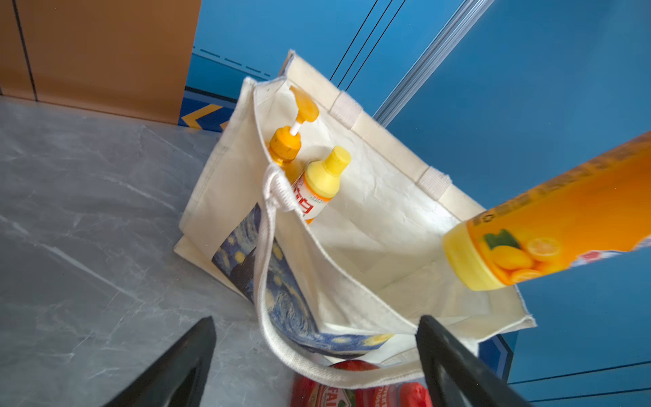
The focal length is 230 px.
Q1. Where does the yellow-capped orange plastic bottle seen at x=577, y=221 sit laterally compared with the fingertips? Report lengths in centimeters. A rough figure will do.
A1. 16 centimeters right.

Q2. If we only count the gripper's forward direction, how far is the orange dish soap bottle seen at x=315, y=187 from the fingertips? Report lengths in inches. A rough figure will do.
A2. About 9 inches.

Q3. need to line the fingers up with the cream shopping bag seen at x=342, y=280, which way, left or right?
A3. Right.

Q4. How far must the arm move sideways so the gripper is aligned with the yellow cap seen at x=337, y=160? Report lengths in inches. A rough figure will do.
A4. 1 inch right.

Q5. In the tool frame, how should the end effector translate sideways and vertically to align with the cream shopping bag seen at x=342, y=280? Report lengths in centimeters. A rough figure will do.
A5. You'd move 2 centimeters right and 3 centimeters down.

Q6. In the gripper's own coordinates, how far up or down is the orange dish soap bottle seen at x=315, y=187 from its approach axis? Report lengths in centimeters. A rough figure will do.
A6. Shift 4 centimeters down.

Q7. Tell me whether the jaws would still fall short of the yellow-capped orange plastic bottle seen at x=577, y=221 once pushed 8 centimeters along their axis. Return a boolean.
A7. False

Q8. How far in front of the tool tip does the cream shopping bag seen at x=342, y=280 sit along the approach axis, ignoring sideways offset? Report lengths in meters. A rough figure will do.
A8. About 0.05 meters.

